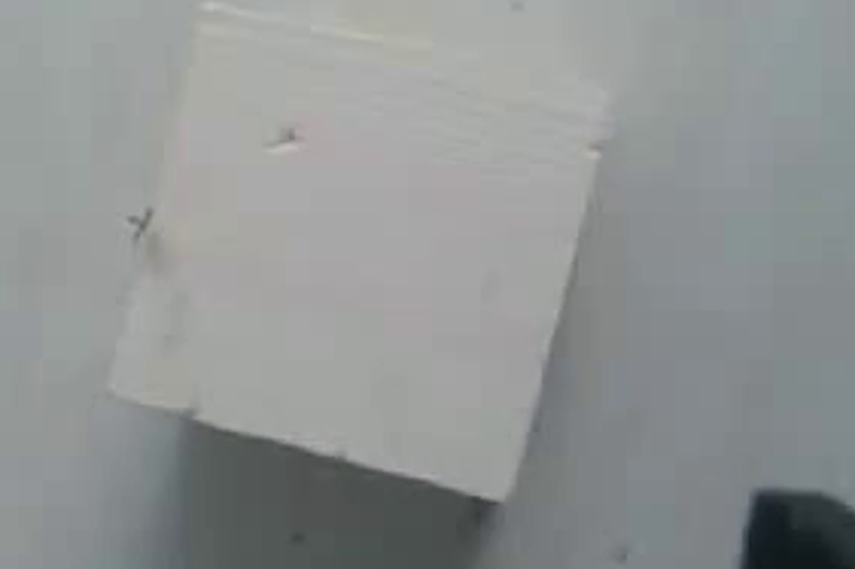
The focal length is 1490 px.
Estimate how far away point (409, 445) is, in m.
0.28
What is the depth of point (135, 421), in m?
0.37
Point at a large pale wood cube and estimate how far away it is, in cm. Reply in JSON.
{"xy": [354, 254], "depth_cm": 28.1}
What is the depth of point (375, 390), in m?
0.28
